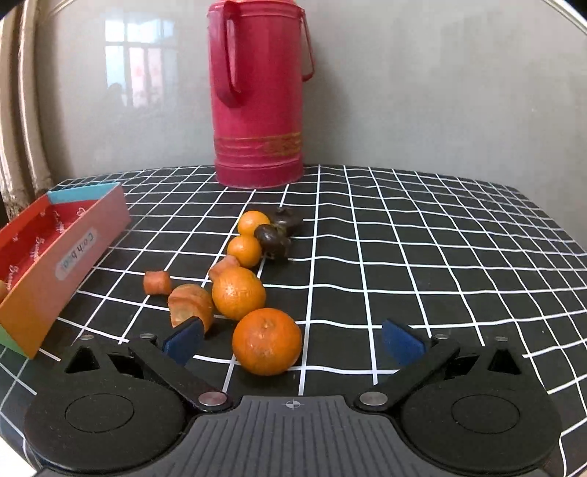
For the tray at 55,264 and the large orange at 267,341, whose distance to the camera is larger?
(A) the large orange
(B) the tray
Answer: B
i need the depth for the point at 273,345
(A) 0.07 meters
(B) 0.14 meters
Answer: B
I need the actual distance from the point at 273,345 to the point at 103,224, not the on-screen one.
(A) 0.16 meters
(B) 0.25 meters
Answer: B
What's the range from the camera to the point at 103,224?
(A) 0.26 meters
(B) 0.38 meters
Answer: A
